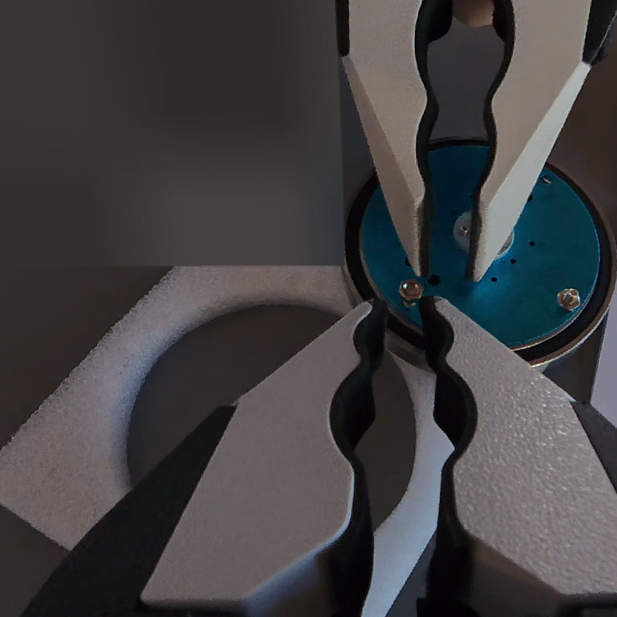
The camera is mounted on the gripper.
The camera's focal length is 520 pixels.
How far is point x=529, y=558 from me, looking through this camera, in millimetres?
61 mm
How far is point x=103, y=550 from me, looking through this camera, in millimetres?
74 mm
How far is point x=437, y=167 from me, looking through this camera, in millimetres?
186 mm
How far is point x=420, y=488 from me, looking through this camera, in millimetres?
150 mm
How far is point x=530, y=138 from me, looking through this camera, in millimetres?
133 mm
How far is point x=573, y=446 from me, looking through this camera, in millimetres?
77 mm
